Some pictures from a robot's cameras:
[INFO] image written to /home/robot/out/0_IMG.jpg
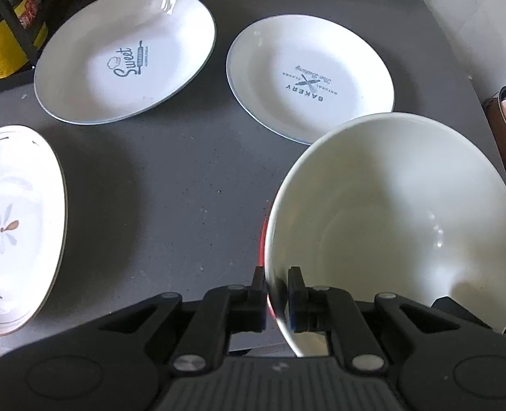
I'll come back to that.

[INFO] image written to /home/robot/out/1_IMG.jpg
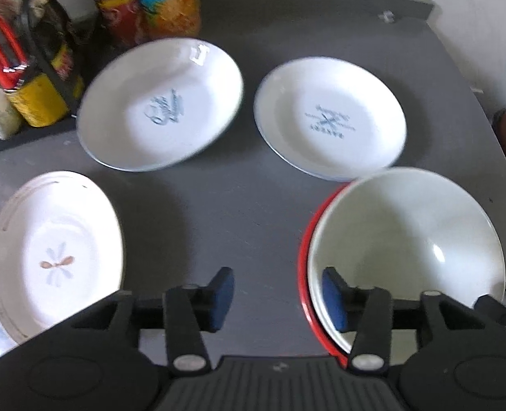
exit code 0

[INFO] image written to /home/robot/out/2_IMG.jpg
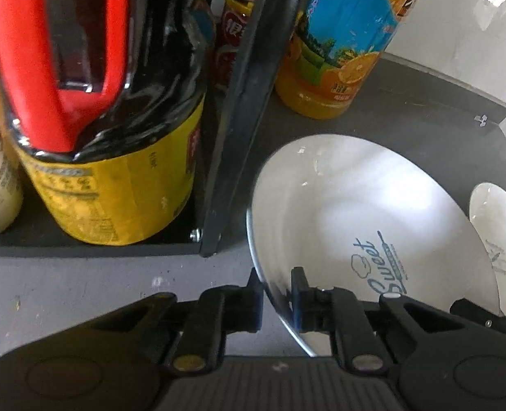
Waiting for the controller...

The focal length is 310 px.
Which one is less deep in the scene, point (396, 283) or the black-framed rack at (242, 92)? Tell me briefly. The black-framed rack at (242, 92) is closer.
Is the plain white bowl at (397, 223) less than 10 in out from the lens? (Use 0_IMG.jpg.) Yes.
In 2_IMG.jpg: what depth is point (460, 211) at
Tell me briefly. About 7.8 in from the camera.
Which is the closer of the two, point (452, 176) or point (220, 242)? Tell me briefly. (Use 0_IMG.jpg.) Pretty sure it's point (452, 176).
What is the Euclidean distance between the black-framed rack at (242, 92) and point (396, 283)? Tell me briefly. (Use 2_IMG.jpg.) Roughly 6.6 in.
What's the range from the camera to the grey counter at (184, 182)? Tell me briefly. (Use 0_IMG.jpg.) 10.1 in.
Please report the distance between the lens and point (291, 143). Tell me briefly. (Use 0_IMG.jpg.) It's 10.9 in away.
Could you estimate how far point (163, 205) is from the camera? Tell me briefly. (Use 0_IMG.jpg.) The depth is 9.8 in.
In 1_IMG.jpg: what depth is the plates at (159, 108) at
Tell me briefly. About 13.5 in.
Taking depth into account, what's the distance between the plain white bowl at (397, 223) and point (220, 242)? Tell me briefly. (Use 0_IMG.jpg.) Estimated: 5.4 in.
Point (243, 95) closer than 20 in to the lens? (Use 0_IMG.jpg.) Yes.
